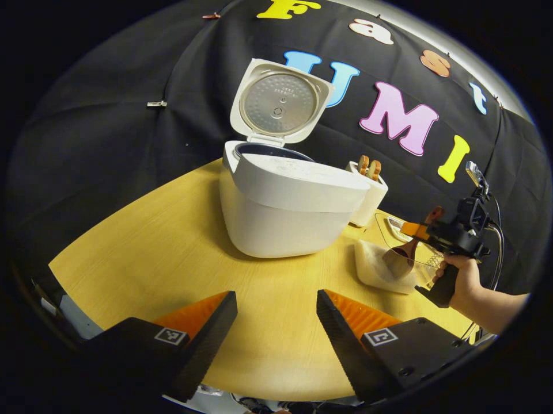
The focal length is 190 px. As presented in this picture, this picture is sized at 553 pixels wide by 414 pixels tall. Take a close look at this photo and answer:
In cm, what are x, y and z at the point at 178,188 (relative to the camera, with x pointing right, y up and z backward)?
(-26.8, 5.9, -45.0)

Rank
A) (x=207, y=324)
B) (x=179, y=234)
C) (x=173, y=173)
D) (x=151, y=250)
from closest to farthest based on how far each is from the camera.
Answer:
1. (x=207, y=324)
2. (x=151, y=250)
3. (x=179, y=234)
4. (x=173, y=173)

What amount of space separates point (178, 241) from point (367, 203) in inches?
19.12

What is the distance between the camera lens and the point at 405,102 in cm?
52.1

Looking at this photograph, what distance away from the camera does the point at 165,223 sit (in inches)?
12.78

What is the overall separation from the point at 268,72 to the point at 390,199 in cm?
78.2

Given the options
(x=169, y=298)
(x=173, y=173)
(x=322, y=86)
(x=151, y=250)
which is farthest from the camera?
(x=173, y=173)

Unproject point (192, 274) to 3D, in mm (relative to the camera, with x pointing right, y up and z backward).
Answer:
(-132, -120, -248)

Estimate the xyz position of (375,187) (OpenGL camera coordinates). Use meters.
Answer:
(0.272, 0.061, -0.451)

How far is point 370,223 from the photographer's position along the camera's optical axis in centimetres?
58.9

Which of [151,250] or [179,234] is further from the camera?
[179,234]

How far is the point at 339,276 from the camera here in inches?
12.97

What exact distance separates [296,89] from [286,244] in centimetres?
40.7

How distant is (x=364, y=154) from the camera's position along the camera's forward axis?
0.693 meters

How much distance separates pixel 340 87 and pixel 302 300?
0.825m

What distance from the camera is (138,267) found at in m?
0.219

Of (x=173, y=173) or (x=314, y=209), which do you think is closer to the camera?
(x=314, y=209)

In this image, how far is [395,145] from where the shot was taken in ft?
2.111

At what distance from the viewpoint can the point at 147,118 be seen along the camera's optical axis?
0.553 meters

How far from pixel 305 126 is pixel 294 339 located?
534 millimetres

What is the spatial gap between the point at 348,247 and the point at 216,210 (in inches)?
13.21

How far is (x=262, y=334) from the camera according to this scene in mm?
192
